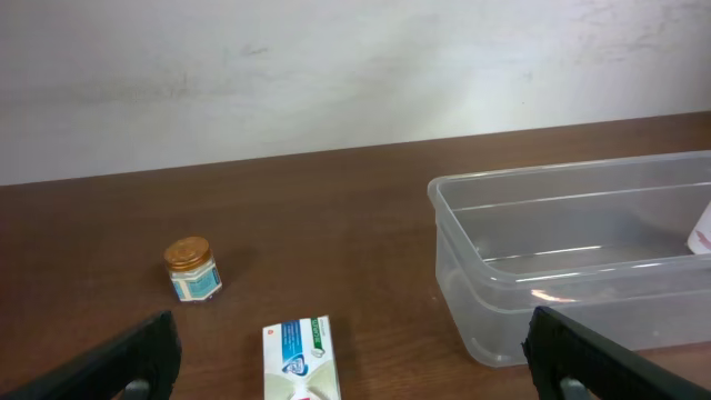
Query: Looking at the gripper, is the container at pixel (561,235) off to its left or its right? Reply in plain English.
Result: Aligning the TCP with the container at pixel (561,235) requires a shift to the right.
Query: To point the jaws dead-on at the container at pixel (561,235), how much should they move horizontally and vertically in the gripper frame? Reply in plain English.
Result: The alignment correction needed for the container at pixel (561,235) in the end effector's frame is 19.5 cm right and 10.7 cm down.
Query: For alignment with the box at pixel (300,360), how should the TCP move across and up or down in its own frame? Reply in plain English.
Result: The sideways and vertical offset from the gripper's axis to the box at pixel (300,360) is 3.9 cm left and 13.6 cm down.
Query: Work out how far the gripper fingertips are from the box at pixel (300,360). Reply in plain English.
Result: The gap from the gripper tips to the box at pixel (300,360) is around 17.6 cm.
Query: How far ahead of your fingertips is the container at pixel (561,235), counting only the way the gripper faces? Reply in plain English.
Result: The container at pixel (561,235) lies ahead of the gripper tips, along the gripper axis, by 22.3 cm.
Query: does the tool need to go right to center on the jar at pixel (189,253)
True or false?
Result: False
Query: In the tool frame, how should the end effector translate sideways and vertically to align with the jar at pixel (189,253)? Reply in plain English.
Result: Aligning the claw with the jar at pixel (189,253) in the tool frame takes 15.0 cm left and 11.2 cm down.
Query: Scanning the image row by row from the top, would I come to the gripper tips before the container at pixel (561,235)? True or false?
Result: False.
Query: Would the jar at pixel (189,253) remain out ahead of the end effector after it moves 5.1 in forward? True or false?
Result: True
